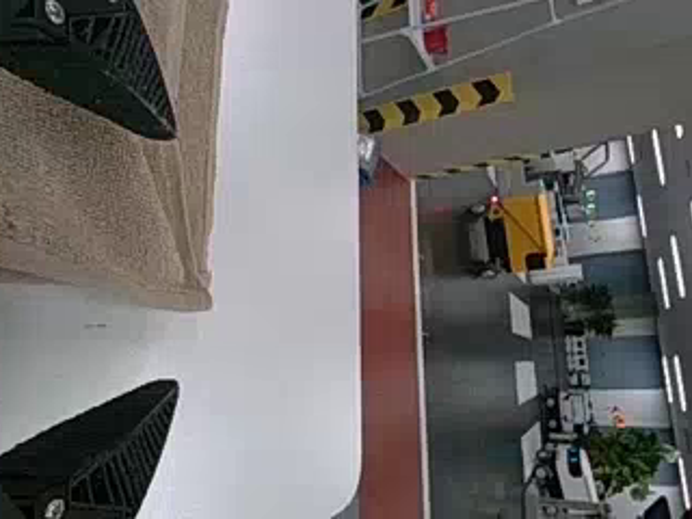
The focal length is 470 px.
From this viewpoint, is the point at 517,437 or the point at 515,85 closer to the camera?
the point at 515,85

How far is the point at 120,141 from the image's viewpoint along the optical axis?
0.22 m

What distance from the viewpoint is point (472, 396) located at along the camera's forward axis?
4.10m

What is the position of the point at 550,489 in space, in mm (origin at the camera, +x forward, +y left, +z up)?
(6279, -2794, -3148)

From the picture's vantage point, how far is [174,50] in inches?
10.55

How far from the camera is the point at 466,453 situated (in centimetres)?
371.1

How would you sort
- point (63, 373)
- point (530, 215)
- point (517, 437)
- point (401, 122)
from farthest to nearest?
point (517, 437), point (530, 215), point (401, 122), point (63, 373)

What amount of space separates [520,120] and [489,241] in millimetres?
2463

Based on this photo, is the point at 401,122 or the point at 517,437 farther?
the point at 517,437

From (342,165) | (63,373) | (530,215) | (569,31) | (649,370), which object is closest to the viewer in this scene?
(63,373)

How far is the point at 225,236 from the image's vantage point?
309 mm

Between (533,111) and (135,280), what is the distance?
2.35m

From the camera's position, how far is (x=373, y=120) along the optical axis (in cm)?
236.9

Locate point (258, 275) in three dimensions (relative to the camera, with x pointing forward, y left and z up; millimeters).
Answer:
(332, 61, -11)

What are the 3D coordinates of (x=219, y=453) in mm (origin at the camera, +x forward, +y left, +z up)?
(280, 74, -114)

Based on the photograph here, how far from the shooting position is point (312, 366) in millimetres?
376

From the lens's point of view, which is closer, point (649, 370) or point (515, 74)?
point (515, 74)

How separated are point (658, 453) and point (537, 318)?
114.64 inches

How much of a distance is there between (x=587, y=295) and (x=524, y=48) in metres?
13.60

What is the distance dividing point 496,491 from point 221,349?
4872 mm

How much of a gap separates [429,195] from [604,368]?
12.64 m

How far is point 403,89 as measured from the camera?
226.5 cm

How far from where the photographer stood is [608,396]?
1328.4 centimetres
